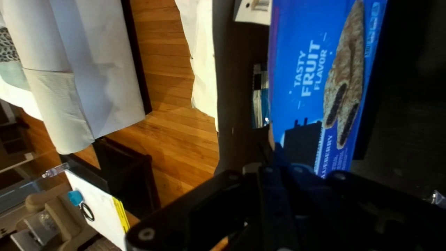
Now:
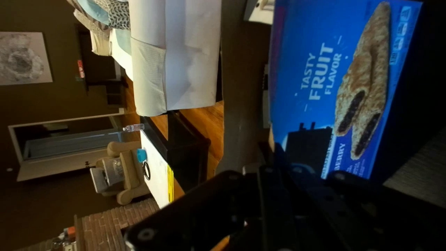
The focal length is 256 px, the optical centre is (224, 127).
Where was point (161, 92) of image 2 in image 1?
[82, 122]
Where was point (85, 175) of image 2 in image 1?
[7, 246]
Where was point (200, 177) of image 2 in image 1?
[151, 199]
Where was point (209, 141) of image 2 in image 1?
[150, 157]
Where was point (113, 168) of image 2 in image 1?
[41, 224]
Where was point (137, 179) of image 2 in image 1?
[76, 225]
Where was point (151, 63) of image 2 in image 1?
[59, 92]
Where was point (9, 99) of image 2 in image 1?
out of view
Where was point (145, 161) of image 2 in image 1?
[82, 202]
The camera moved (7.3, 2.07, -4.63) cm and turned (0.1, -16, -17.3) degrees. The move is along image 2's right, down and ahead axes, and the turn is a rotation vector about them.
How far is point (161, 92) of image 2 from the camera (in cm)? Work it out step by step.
In image 1: (82, 122)
Lens distortion: small
Corrected for the turn = (82, 122) rotated by (-0.1, 16, 17.3) degrees = (171, 95)
Parallax in x = 171 - 161 = 10 px
Pixels from centre = 171 - 224 = -53 px
Depth = (focal length * move right - pixels from centre * move ahead) / parallax = (256 * 7.3 - (-53) * (-4.63)) / 10 = (1868.8 - 245.39) / 10 = 1623.41 / 10 = 162.3 cm
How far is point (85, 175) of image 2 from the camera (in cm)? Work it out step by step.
In image 1: (7, 246)
Lens distortion: small
Corrected for the turn = (7, 246) rotated by (-0.1, 16, 17.3) degrees = (88, 177)
Parallax in x = 88 - 85 = 3 px, too small to triangulate
Estimated depth ≈ 527.7 cm
